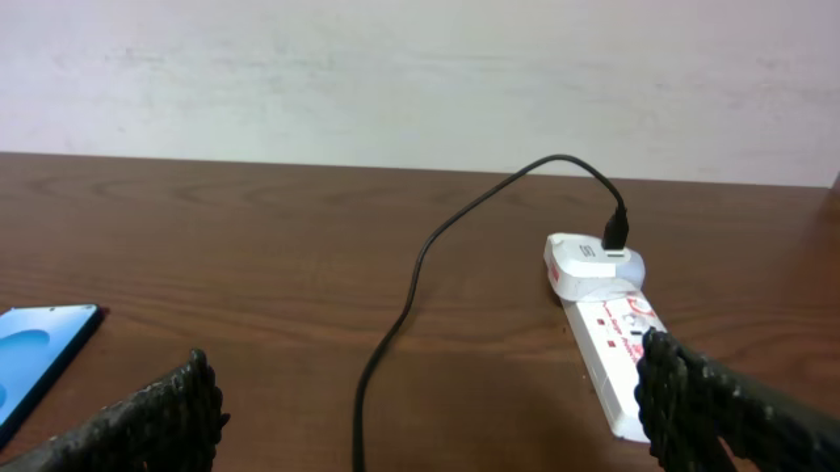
The phone sits 31 centimeters from the camera.
Relative to the end effector, the phone falls on the left.
